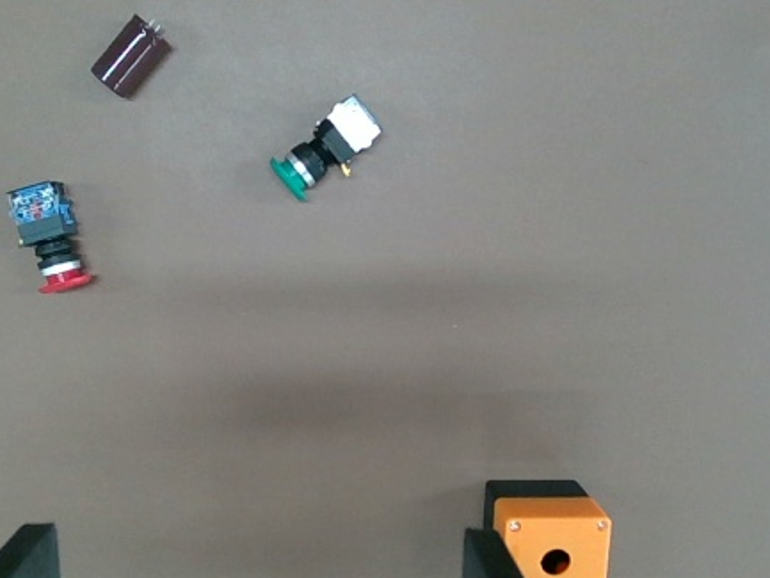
Centering the tool tip on the orange box near [559, 537] calls for a sideways translation of 20 cm right.
The along-axis distance from the fingertips to the orange box near [559, 537] works out to 32 cm.
